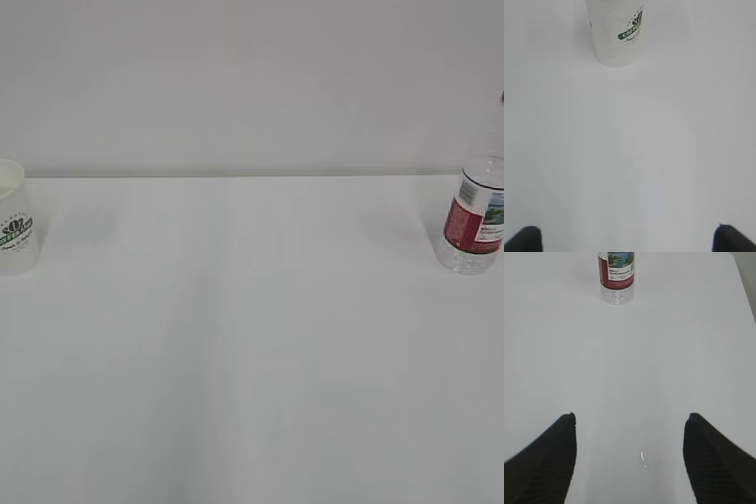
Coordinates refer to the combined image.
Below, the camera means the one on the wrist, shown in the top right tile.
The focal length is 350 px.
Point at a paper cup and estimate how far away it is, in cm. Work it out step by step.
Location: (614, 33)
Edge pixels: (592, 33), (641, 33)
Span in pixels = 641 - 592 = 49 px
Actual span ≈ 6.4 cm
Distance from the camera = focal length · actual span / span in pixels = 350 · 6.4 / 49 = 45.7 cm
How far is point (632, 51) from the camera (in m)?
0.471
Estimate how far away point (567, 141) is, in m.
0.420
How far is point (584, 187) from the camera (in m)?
0.385
